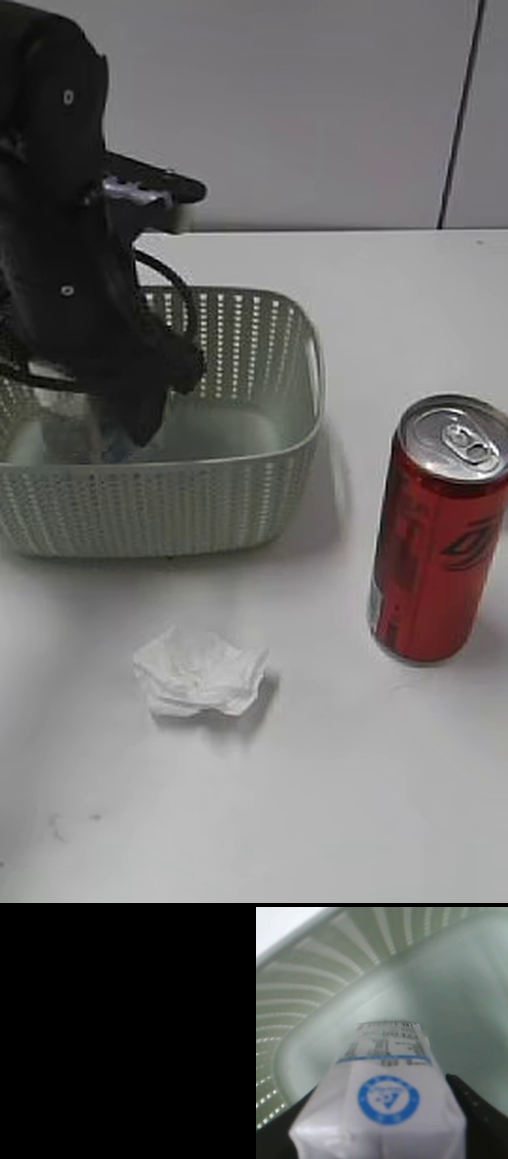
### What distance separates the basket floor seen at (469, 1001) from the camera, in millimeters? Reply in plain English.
The basket floor seen at (469, 1001) sits 153 millimeters from the camera.

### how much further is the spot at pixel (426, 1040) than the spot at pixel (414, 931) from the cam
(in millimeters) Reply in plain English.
The depth offset of the spot at pixel (426, 1040) relative to the spot at pixel (414, 931) is 27 millimeters.

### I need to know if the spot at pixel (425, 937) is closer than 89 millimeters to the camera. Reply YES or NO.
NO

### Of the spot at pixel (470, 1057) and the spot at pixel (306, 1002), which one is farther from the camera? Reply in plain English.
Of the spot at pixel (306, 1002) and the spot at pixel (470, 1057), the camera is farther from the spot at pixel (470, 1057).

